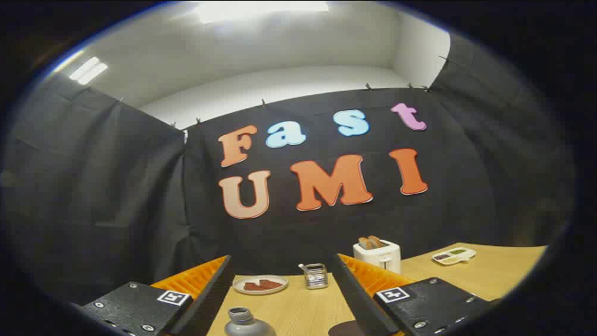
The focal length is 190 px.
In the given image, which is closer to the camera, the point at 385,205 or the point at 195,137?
the point at 385,205

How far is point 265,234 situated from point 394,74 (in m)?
1.872

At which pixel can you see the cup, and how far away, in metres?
(316,275), 0.612 metres

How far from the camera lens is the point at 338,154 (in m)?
1.059

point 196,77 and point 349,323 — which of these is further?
point 196,77

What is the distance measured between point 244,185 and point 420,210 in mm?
1014

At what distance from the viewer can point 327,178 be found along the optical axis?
102.4 centimetres

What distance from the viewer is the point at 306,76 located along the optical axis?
1608mm

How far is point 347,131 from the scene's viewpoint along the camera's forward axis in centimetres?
110.4

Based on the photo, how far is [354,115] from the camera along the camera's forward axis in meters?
1.138

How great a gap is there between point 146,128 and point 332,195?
1351 millimetres

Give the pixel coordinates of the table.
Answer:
(484,271)

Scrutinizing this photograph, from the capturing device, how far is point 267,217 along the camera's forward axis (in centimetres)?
102.9

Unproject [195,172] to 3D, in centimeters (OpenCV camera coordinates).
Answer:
(-72.7, 1.8, 123.7)

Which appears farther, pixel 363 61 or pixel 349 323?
pixel 363 61

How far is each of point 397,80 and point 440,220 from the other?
1.373 metres

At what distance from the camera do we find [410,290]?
0.214 feet

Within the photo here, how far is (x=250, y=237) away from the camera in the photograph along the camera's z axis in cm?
101.5

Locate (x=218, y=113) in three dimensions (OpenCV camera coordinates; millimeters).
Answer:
(-687, -573, 1554)
